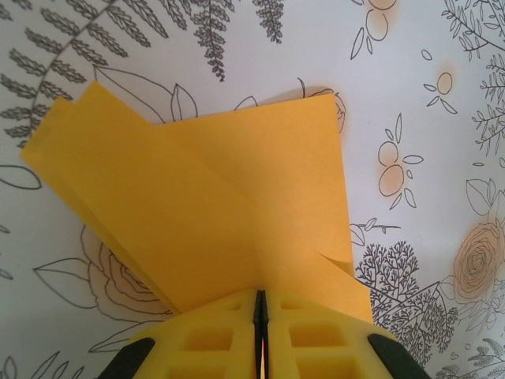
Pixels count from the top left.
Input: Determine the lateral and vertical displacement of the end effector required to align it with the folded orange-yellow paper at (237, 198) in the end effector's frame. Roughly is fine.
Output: It's 1 cm to the left and 3 cm up in the gripper's frame.
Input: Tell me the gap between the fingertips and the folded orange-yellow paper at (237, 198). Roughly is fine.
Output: 3 cm, roughly.
